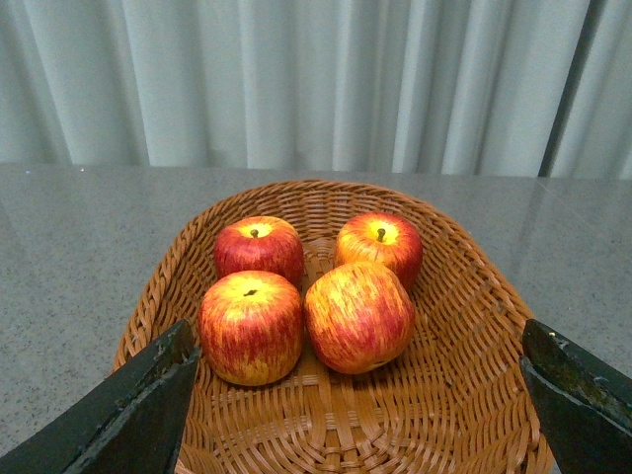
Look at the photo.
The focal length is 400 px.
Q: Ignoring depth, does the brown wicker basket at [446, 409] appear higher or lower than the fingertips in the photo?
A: In the photo, the brown wicker basket at [446, 409] appears lower than the fingertips.
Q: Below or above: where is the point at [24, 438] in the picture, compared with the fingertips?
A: The point at [24, 438] appears below the fingertips in the picture.
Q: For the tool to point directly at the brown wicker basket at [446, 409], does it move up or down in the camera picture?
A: Down, in the camera frame.
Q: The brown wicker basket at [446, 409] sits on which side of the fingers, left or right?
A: Right.
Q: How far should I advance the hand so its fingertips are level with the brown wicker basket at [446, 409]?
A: The brown wicker basket at [446, 409] is 8.0 cm ahead.
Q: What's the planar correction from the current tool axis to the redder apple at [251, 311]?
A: In the tool frame, pointing the fingers straight at the redder apple at [251, 311] calls for a shift of 4.6 cm left and 8.0 cm down.
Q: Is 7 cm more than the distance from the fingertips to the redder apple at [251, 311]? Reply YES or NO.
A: NO
